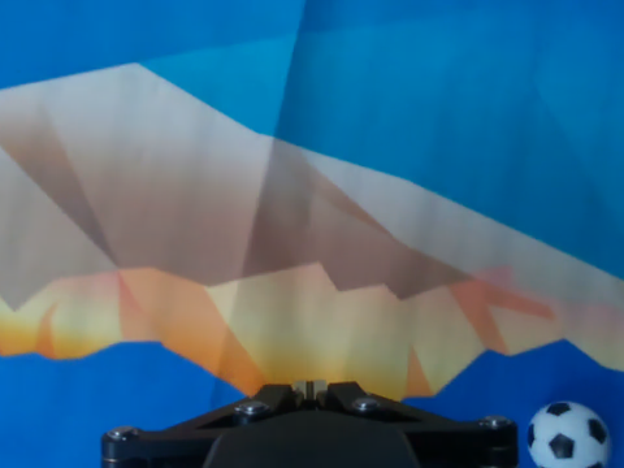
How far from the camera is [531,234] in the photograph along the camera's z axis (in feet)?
0.97

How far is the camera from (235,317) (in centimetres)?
29.6

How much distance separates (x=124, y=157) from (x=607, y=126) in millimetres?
248

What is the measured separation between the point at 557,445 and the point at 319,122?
7.43 inches

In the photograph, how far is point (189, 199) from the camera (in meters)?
0.30

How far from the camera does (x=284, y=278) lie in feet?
0.97

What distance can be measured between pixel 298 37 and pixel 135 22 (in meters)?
0.09

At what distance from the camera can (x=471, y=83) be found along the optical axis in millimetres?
302

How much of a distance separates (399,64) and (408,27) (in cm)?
2.0

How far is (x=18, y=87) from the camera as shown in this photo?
306 mm

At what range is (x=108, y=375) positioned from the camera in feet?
0.97

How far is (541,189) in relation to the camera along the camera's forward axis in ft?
0.98

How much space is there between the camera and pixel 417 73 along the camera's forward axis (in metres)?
0.30

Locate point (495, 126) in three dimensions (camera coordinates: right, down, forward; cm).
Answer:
(9.5, -5.5, 30.0)

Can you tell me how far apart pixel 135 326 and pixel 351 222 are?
0.12 meters

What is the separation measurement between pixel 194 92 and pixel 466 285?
6.71 inches

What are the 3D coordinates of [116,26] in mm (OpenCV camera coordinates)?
(-102, -108, 308)

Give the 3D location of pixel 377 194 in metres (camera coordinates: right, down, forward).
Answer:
(0.034, -0.020, 0.299)
